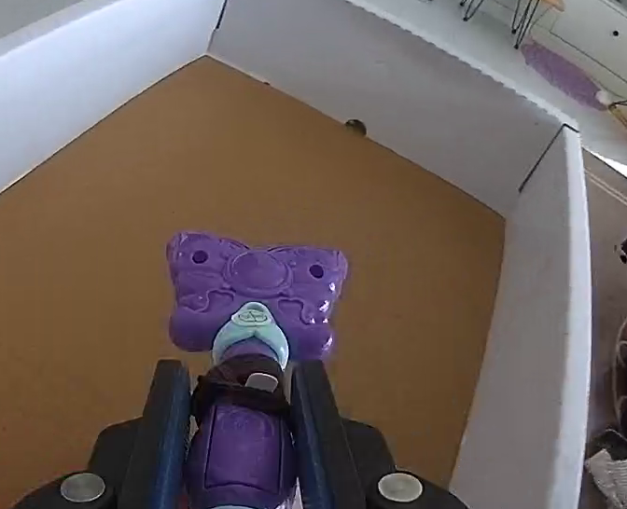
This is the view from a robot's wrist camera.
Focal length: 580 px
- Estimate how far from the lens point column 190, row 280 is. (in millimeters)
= 145
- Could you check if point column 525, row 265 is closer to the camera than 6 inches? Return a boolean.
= False
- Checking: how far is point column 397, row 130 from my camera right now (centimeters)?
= 45.7
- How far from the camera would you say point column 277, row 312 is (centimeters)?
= 14.8
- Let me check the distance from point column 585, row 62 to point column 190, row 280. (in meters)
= 3.004
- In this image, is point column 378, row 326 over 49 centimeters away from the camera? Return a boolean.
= False
